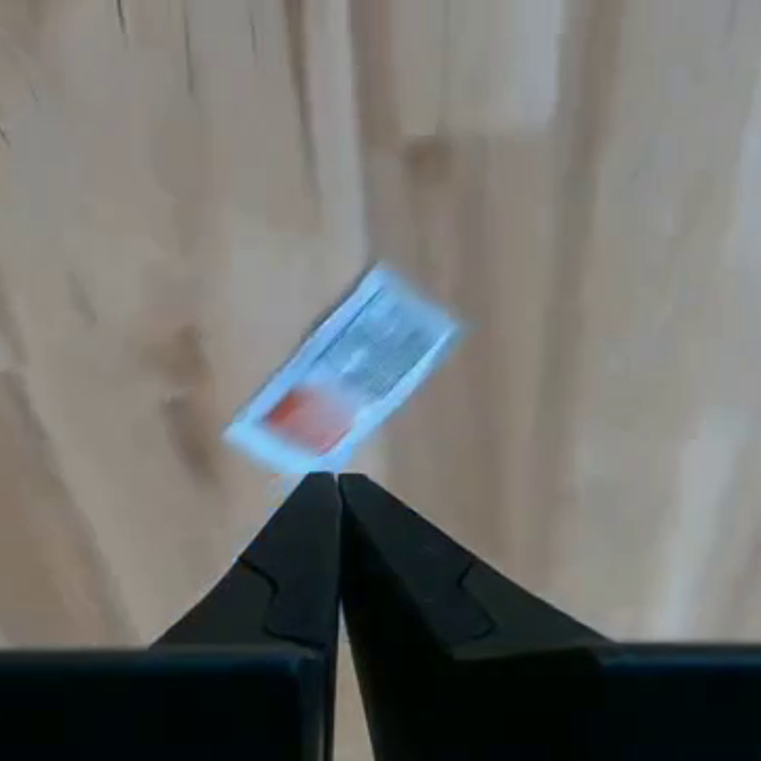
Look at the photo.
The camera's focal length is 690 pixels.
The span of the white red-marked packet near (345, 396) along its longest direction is 6.5 centimeters.
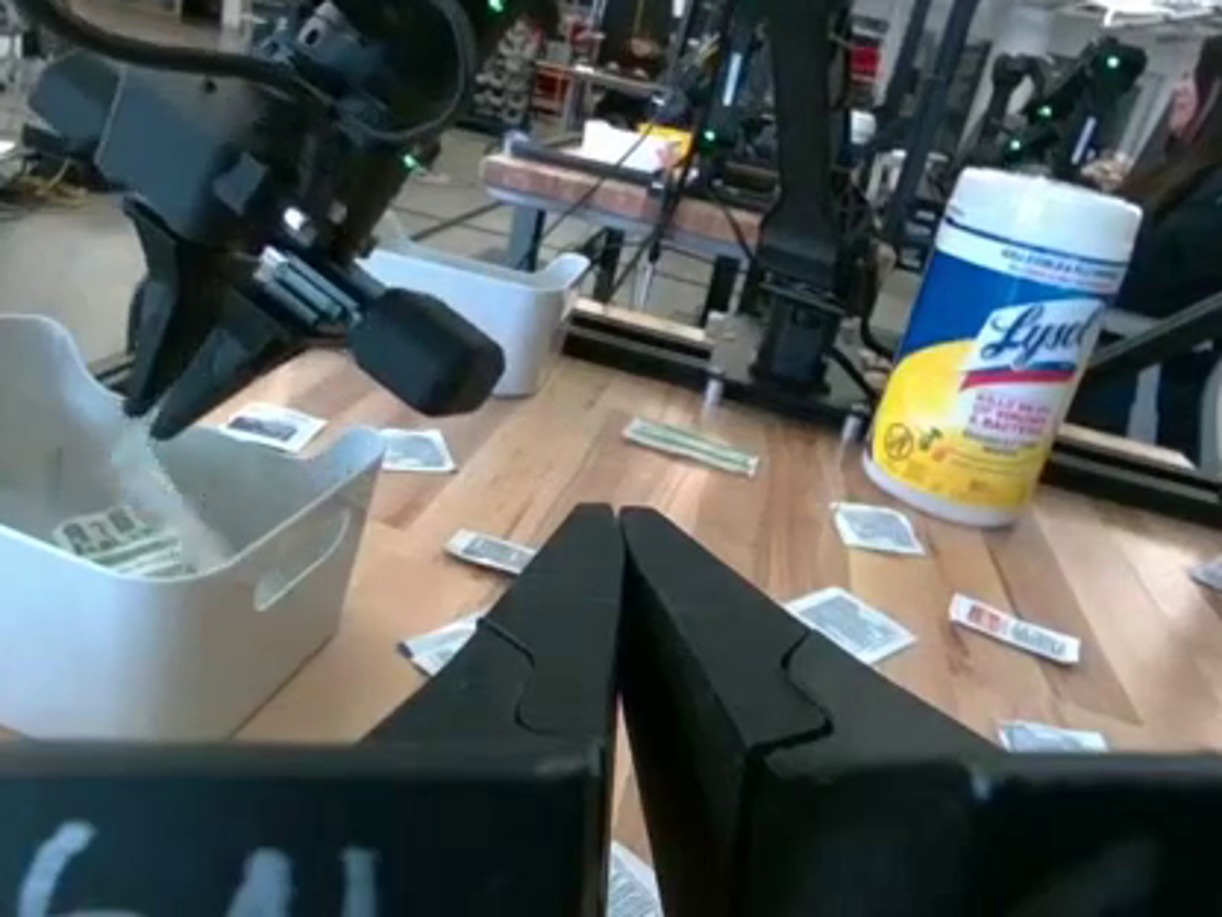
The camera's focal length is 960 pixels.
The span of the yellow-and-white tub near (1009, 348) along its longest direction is 21.8 centimeters.
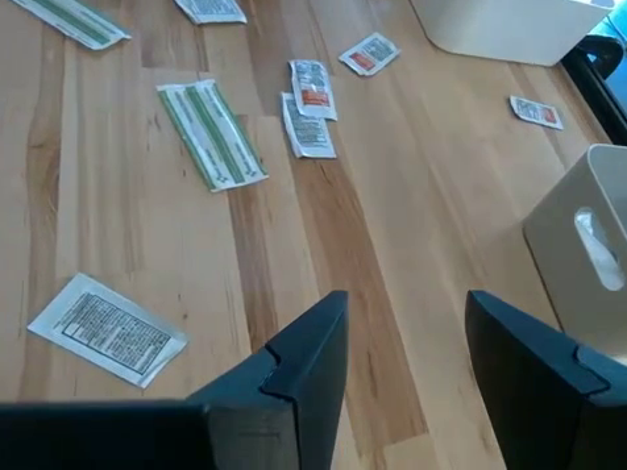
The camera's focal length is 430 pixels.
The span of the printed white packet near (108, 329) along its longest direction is 6.2 centimeters.
